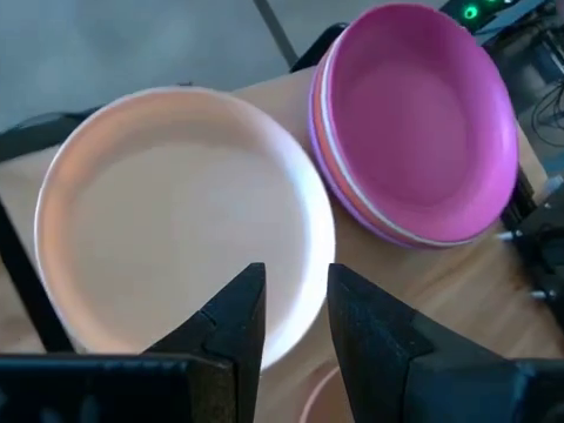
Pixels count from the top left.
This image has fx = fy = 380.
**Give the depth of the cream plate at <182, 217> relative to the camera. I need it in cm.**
24.6cm

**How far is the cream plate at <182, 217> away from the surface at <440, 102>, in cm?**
25.0cm

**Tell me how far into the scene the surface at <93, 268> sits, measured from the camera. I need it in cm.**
21.4cm

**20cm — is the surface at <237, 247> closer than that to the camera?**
no

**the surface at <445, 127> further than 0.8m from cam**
no

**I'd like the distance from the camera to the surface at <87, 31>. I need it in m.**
1.253m

